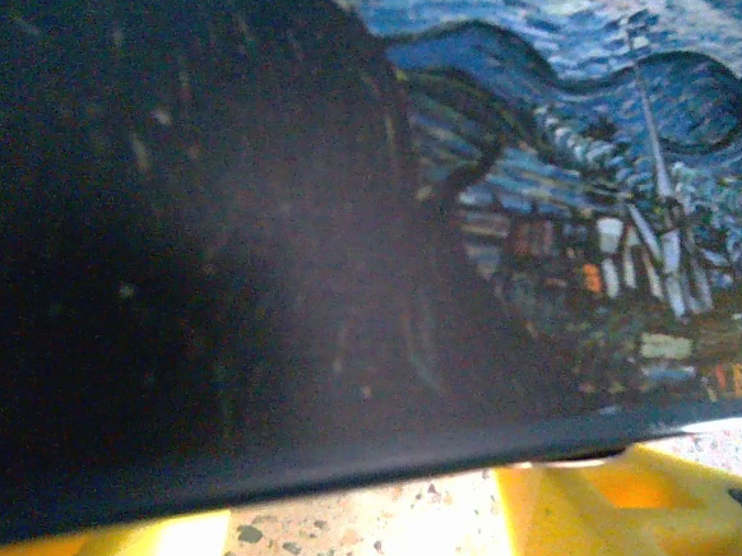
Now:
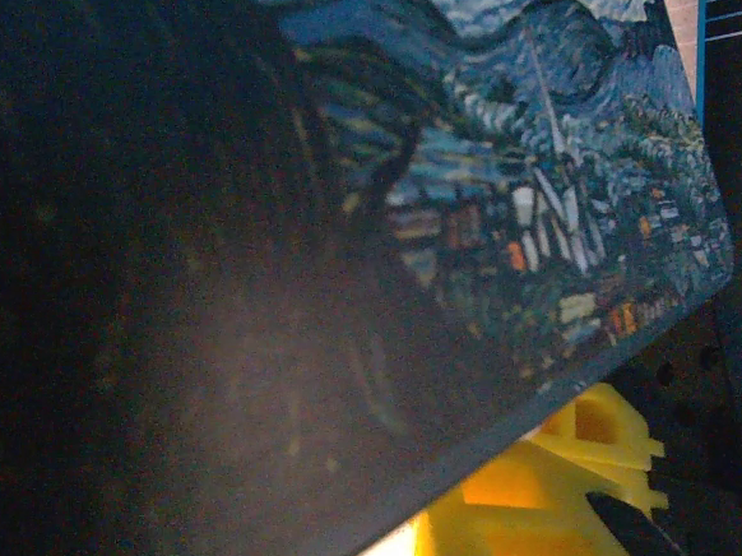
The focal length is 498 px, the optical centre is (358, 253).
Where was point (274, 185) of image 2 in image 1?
moved
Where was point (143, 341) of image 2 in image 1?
moved
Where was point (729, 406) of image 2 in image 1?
out of view
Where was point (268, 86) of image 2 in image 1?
moved
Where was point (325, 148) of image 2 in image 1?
moved
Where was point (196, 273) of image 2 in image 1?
moved
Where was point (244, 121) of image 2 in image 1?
moved
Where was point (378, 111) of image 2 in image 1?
moved
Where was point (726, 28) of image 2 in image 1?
out of view
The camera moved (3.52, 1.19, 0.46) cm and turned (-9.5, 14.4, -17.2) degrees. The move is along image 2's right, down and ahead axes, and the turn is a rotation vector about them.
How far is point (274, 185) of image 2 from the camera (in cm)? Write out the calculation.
In image 1: it moved, so can't triangulate
Estimated depth ~ 4.6 cm
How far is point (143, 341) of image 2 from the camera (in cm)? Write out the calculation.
In image 1: it moved, so can't triangulate
Estimated depth ~ 3.9 cm
